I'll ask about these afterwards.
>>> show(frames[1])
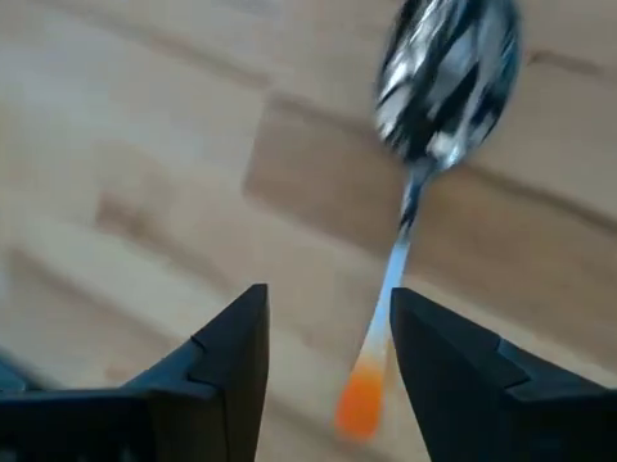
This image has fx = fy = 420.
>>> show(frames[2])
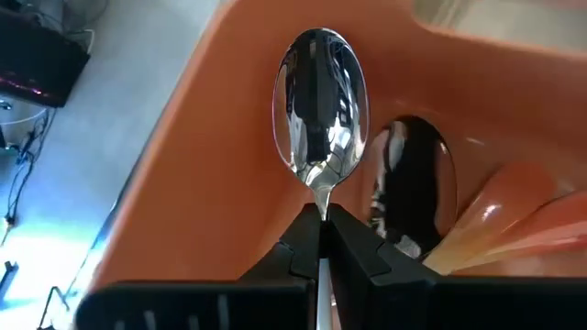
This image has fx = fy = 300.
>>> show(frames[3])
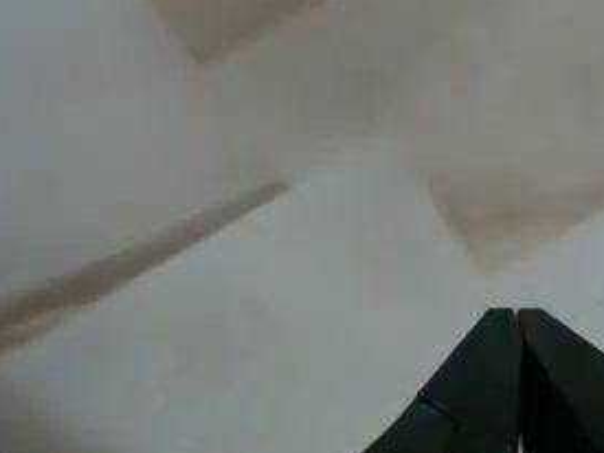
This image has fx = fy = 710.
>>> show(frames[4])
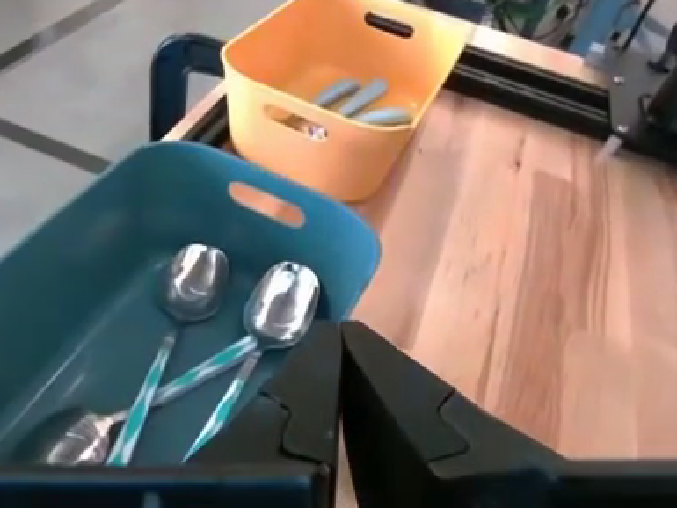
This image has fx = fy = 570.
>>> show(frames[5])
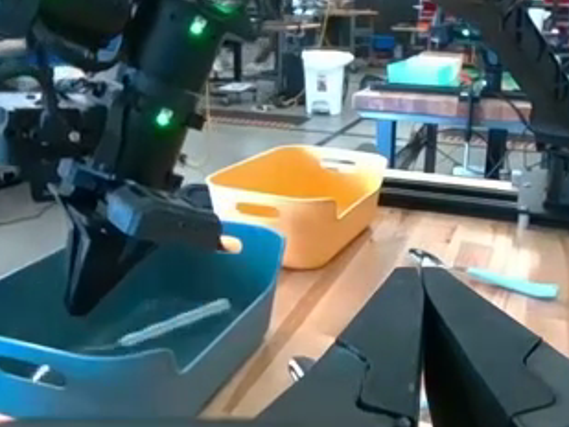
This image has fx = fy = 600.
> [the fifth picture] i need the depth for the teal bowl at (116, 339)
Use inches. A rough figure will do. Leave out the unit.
19
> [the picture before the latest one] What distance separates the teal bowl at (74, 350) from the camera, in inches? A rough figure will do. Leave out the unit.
11
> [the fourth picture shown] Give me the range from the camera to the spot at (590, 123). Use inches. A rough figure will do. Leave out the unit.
22
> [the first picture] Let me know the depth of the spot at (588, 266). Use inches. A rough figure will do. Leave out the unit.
5
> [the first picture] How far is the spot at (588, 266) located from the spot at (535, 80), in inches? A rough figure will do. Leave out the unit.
2
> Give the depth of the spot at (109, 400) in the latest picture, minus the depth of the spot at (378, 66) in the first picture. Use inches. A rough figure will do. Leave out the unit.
8
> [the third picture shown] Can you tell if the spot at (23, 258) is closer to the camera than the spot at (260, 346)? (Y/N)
Y
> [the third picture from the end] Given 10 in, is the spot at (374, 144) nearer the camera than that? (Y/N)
Y
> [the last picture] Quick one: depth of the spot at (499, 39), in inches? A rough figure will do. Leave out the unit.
22
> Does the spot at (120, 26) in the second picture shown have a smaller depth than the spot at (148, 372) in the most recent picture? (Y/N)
N
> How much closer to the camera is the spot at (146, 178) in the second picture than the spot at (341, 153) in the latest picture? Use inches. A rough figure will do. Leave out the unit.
26
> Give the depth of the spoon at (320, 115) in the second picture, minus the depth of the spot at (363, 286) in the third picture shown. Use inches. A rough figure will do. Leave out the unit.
-2
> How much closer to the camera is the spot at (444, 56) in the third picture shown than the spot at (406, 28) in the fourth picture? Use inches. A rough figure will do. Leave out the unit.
15
